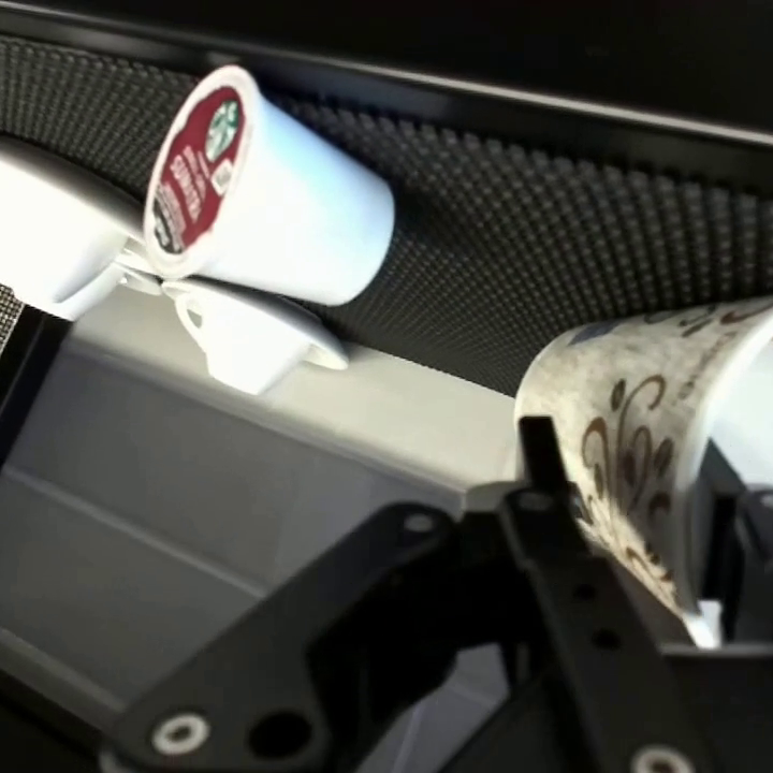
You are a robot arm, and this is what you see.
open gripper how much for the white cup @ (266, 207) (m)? about 0.042 m
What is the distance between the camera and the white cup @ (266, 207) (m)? about 0.172 m
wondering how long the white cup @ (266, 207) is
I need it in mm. about 60 mm
